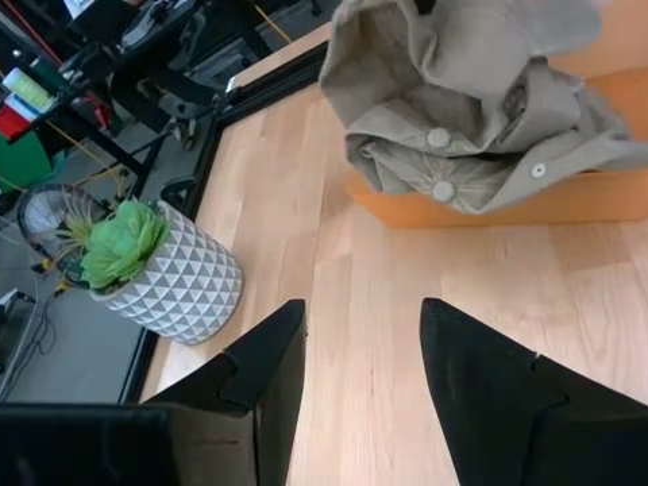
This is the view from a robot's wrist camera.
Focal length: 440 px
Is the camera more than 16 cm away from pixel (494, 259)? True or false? True.
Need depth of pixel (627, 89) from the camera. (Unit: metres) Roughly 0.399 m.
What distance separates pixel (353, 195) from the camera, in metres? Roughly 0.431 m.
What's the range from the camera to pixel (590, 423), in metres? Roughly 0.053 m.
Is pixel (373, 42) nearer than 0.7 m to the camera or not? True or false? True.
